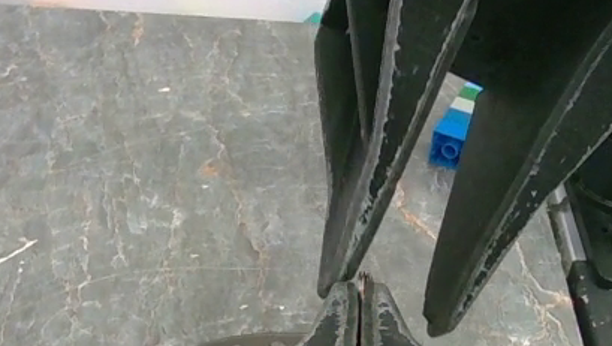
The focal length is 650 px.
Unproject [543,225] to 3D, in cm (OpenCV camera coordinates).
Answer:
(18.0, 3.9, 47.4)

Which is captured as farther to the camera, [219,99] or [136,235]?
[219,99]

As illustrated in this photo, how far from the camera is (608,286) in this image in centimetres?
42.2

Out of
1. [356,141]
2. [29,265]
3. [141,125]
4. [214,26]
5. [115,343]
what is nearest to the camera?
[356,141]

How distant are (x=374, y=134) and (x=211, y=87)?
48.8 cm

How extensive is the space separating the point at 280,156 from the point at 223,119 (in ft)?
0.24

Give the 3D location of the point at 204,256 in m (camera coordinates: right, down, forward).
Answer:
(-0.068, 0.058, 0.449)

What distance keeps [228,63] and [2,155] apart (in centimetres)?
21.9

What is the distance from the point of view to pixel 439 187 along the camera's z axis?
0.51 metres

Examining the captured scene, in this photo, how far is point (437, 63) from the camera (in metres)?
0.13

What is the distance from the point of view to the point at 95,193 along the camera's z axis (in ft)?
1.64

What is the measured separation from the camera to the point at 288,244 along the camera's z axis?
18.01 inches

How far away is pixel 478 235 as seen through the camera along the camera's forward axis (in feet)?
0.49

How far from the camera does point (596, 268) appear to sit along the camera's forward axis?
0.43 m

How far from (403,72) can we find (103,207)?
395 millimetres

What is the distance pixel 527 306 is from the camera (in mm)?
413

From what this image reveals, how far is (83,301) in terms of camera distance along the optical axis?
0.42 m

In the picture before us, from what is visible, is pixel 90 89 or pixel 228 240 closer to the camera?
pixel 228 240

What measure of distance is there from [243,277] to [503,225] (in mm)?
307

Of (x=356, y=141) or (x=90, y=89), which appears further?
(x=90, y=89)

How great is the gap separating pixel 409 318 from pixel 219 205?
0.17 metres

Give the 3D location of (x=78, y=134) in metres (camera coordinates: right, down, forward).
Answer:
(-0.186, -0.031, 0.557)

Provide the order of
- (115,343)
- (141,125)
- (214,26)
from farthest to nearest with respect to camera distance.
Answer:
(214,26)
(141,125)
(115,343)
